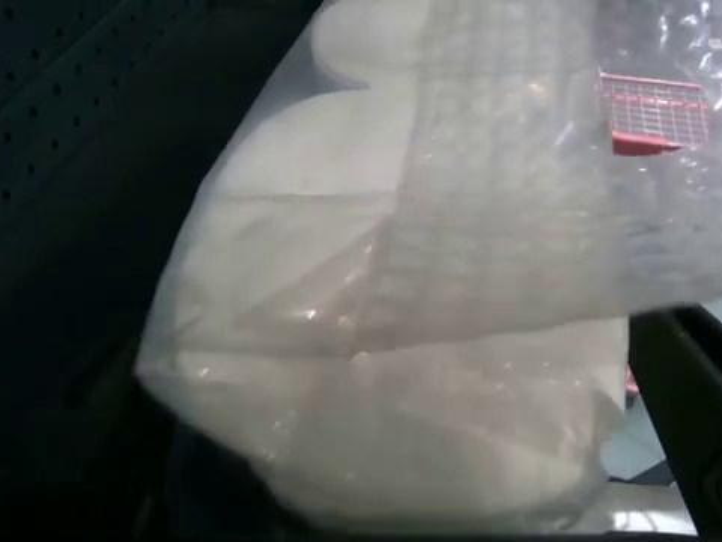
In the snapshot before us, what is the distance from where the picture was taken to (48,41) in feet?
1.117

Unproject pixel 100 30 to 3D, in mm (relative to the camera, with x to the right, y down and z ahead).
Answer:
(-199, -183, 379)

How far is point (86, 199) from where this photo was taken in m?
0.333

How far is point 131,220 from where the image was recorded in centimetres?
32.1

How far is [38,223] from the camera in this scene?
32.5cm

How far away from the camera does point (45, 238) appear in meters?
0.317

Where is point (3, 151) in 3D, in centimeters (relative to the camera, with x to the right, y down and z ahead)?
(-22.9, -7.6, 31.8)

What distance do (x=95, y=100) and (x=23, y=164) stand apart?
0.081 m

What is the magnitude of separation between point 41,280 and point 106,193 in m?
0.071

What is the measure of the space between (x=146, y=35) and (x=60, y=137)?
0.420ft

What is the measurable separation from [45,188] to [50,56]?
0.299ft

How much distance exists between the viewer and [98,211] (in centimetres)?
32.7

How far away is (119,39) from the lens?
0.396 metres

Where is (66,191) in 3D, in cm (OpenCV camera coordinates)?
(-20.0, -5.4, 33.8)

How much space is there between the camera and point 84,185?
1.115ft

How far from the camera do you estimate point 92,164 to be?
350 mm
